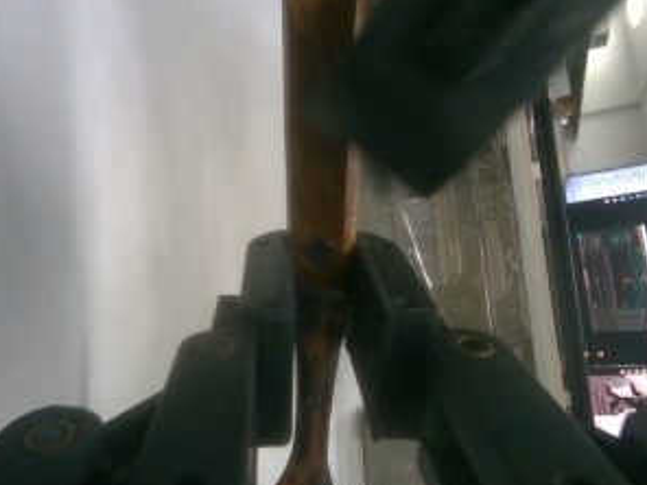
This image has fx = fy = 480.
In camera coordinates, pixel (252, 191) has a depth of 7.7 in.
From the viewpoint of this photo, pixel (230, 346) is 2.6 in away.
Of pixel (182, 105) and pixel (221, 346), the camera is closer to pixel (221, 346).
The image puts pixel (40, 84) at a depth of 4.4 in.
Pixel (110, 173) is at a depth of 5.1 in.
